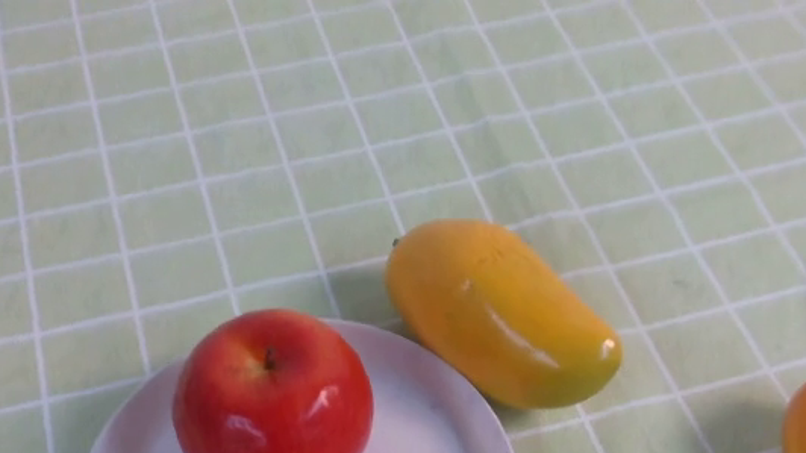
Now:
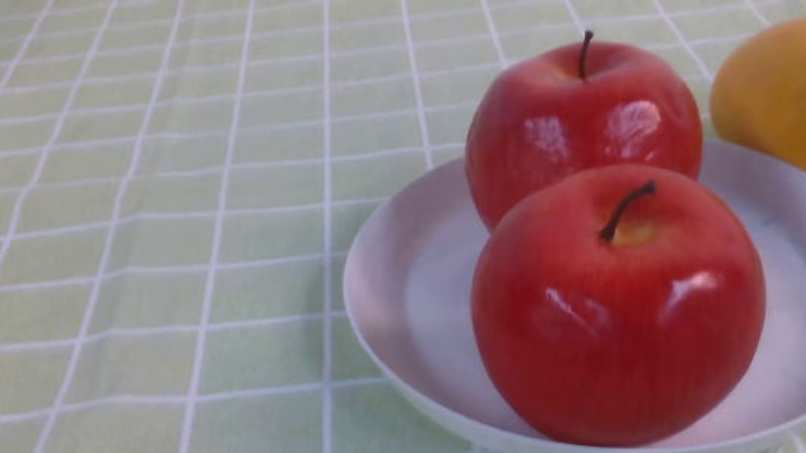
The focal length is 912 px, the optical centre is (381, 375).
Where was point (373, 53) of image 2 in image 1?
[66, 164]
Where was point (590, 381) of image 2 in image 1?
out of view
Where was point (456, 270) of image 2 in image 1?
out of view
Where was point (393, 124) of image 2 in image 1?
[98, 278]
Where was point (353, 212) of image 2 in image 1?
[72, 410]
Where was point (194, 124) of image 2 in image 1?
out of view
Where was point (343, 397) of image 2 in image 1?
out of view
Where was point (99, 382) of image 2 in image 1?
out of view
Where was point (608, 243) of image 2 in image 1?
out of view
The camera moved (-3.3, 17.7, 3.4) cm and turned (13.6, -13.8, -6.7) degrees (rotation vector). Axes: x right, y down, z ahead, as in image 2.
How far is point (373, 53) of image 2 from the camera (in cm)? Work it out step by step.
In image 1: (66, 164)
Lens distortion: small
Without the rotation = (66, 164) rotated by (-13.6, 13.8, 6.7) degrees = (315, 369)
Parallax in y = 369 - 53 = 316 px
Pixels from centre = 369 - 375 = -6 px
Depth = (focal length * move down - pixels from centre * move ahead) / parallax = (912 * 17.7 - (-6) * 3.4) / 316 = (16142.4 - (-20.4)) / 316 = 16162.8 / 316 = 51.1 cm
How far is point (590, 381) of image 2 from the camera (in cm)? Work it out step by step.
In image 1: out of view, so can't triangulate
Depth ~ 24.0 cm
